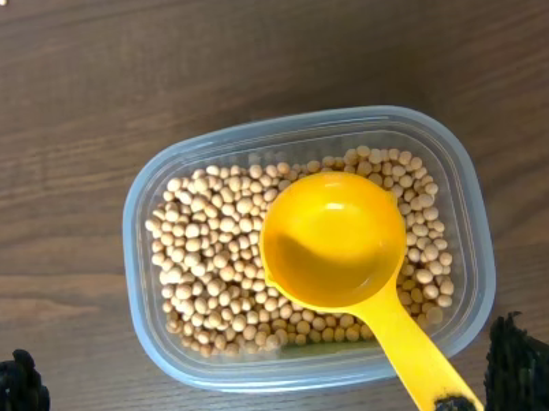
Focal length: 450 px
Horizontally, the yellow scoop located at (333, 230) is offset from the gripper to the right.
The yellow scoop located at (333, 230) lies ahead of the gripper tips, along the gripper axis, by 12.3 cm.
